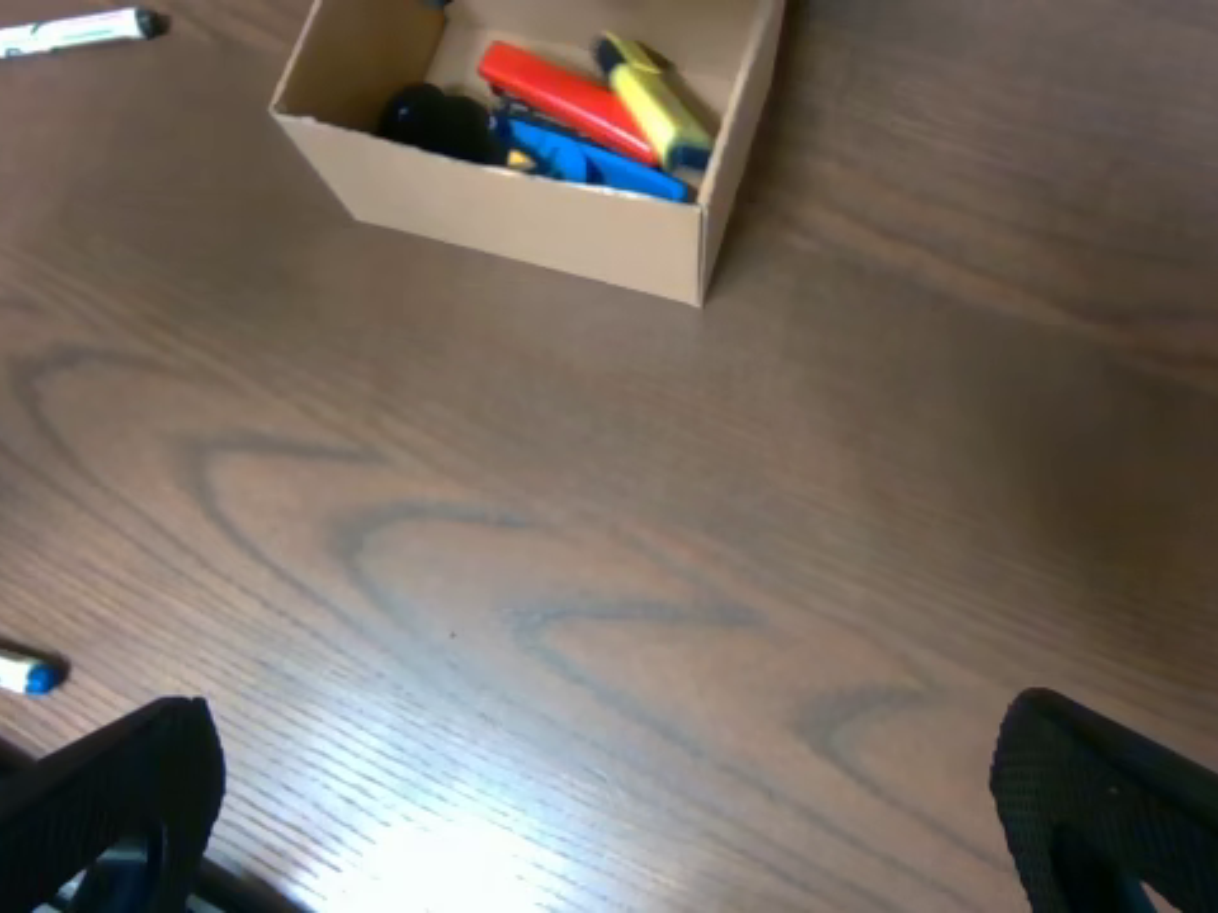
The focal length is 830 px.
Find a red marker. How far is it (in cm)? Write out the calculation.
Location: (523, 77)
Edges: (485, 57), (647, 138)
Span in pixels = √((647 - 485)² + (138 - 57)²) = 181 px
True span ≈ 9.0 cm
Distance from the camera = focal length · true span / span in pixels = 830 · 9.0 / 181 = 41.3 cm
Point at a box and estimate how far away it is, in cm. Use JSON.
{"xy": [638, 242], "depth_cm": 35.9}
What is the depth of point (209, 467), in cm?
41.7
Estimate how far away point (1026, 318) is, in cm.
39.4
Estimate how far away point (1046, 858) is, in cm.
8.3
